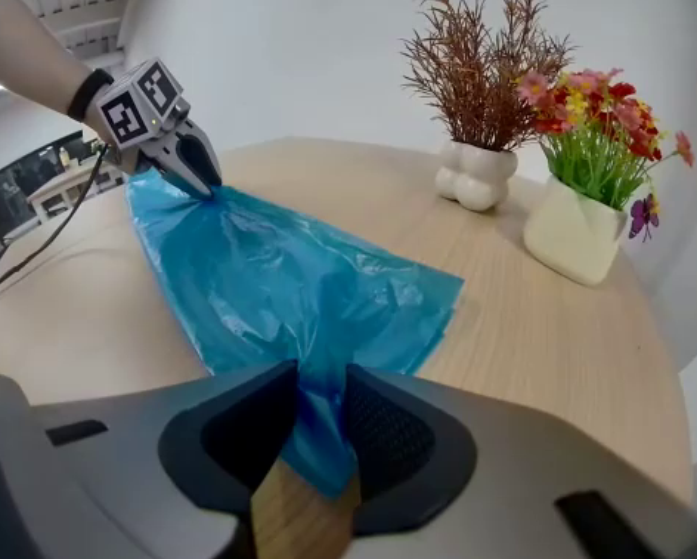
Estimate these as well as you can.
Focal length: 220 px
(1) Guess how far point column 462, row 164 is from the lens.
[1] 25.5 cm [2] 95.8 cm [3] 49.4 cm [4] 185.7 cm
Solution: 1
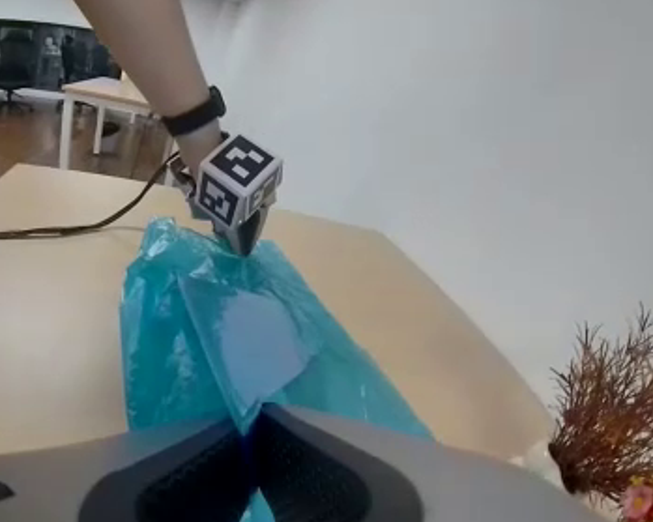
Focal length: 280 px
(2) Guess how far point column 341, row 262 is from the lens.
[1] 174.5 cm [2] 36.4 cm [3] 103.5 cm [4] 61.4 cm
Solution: 4
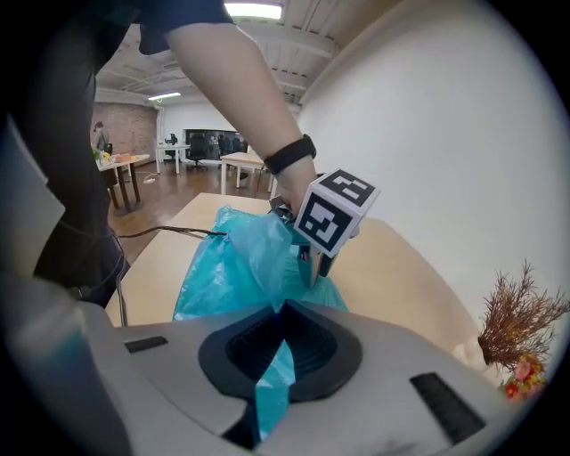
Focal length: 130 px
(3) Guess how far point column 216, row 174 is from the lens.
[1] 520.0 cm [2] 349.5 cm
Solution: 2
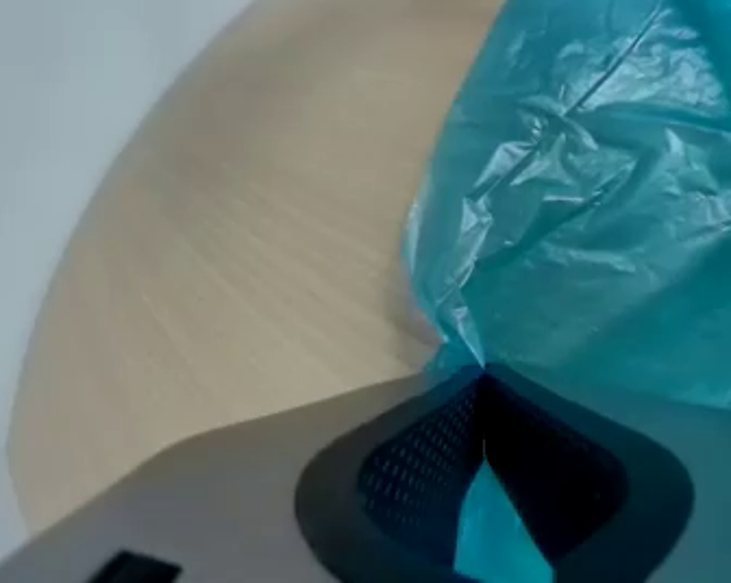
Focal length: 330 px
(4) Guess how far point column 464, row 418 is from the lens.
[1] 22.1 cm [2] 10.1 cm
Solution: 2
